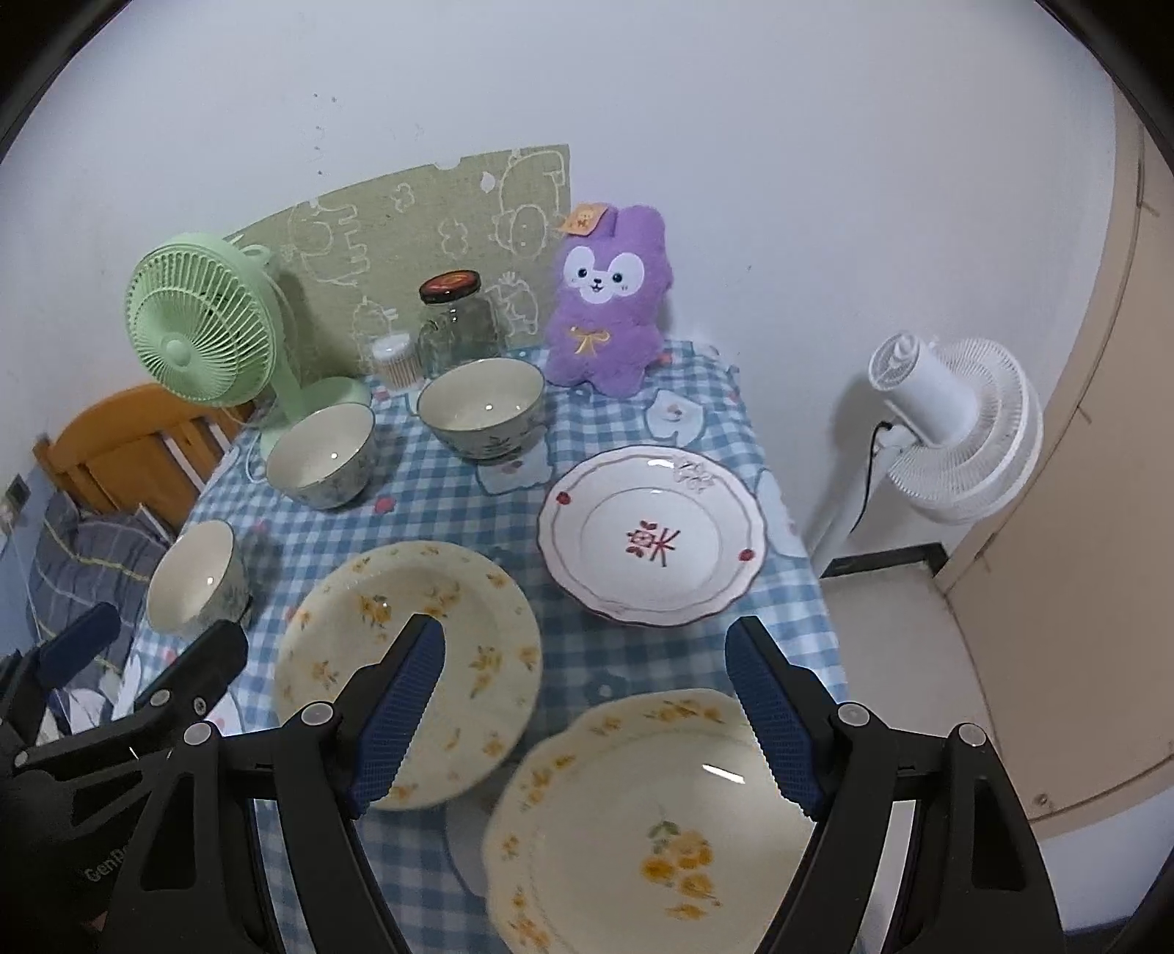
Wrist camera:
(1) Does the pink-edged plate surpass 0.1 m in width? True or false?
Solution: True.
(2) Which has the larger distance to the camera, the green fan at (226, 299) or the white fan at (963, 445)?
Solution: The white fan.
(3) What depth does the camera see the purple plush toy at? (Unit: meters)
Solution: ~0.465 m.
